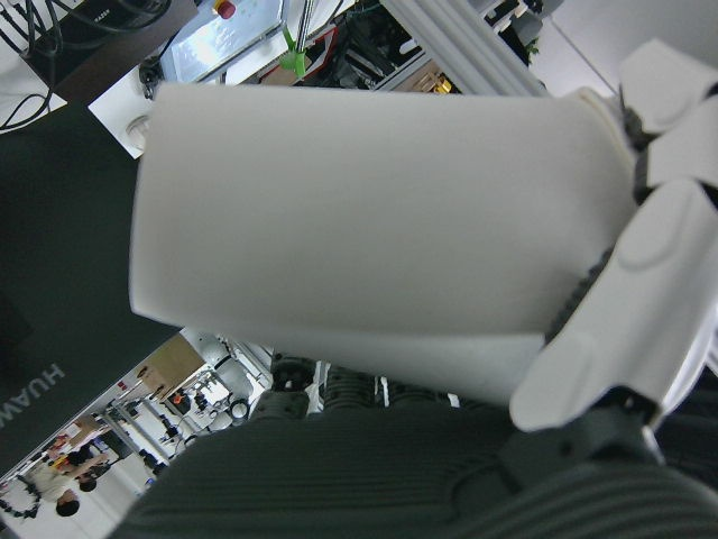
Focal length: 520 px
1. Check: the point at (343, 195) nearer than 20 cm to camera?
yes
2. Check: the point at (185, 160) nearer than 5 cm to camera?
no
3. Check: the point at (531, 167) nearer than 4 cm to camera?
no
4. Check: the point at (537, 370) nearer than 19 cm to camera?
yes
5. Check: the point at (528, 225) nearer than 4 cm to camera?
no
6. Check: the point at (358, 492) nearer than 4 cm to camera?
no
